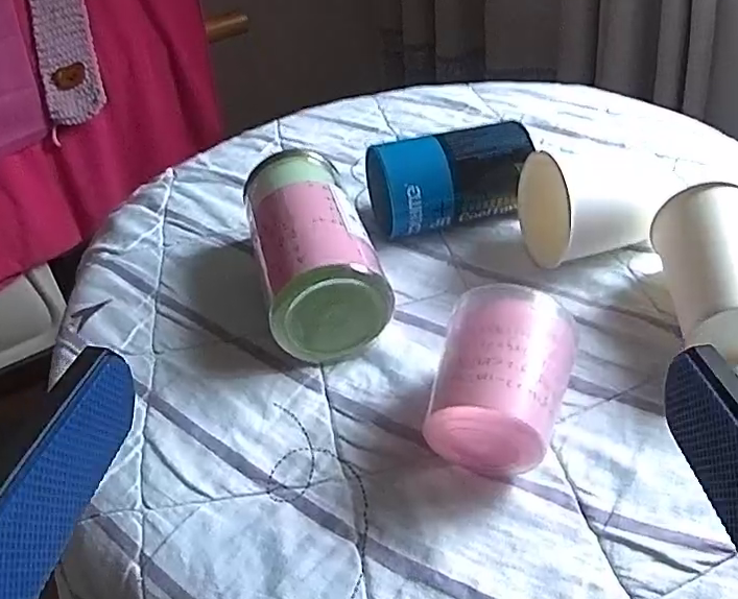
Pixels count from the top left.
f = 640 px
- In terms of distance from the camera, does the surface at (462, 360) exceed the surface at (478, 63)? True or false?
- false
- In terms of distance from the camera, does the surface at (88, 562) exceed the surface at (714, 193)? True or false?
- false
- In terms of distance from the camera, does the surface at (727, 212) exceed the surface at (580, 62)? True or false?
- false
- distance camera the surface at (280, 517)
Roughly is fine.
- ~0.28 metres
